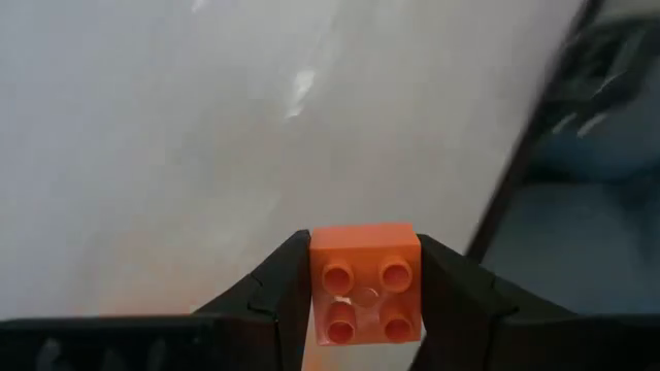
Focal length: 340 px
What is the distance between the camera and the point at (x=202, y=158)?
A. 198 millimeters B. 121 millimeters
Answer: A
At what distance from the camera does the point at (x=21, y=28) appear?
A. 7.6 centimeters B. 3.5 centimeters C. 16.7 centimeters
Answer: C
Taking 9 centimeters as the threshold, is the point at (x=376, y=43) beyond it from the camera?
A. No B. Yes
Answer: B
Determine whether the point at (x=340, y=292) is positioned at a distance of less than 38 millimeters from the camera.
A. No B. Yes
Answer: A
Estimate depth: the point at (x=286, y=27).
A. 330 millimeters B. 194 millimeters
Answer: B
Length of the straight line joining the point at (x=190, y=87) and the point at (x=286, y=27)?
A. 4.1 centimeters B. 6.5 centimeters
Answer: B
